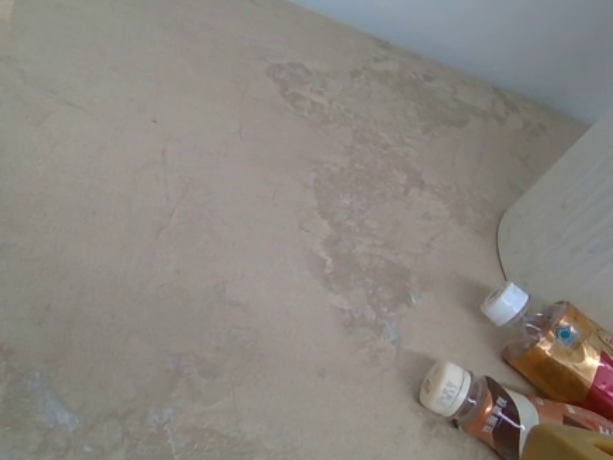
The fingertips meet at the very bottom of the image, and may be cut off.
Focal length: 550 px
**How distant is the white cap near (506, 301) from the gripper fingertips?
A) 34.6 centimetres
B) 67.0 centimetres**
A

